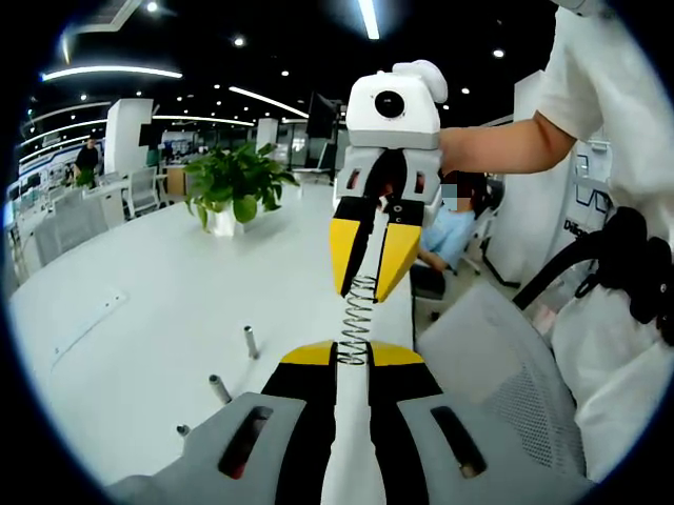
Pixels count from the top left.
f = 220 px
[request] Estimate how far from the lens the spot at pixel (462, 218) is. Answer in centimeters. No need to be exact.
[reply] ~101 cm
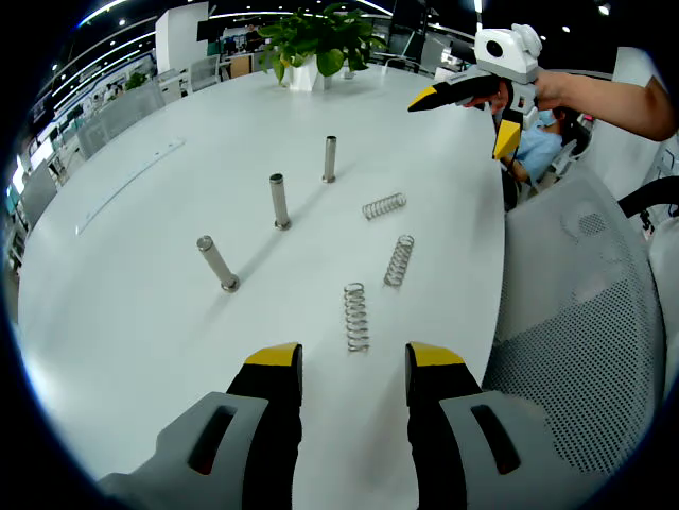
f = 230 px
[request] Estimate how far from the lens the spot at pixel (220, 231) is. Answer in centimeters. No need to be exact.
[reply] ~20 cm
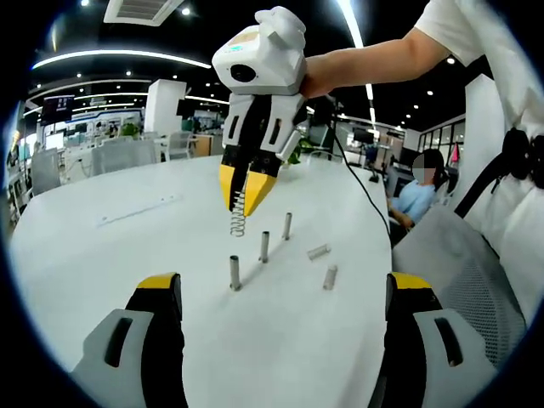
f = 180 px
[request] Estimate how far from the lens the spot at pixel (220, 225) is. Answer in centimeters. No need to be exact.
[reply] ~38 cm
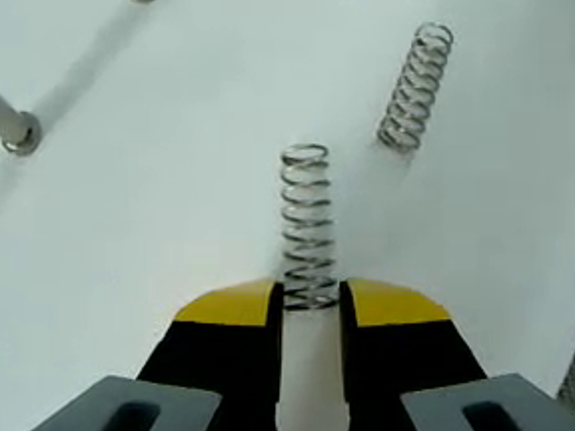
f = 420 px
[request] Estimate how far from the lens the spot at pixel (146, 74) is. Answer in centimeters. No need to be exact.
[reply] ~14 cm
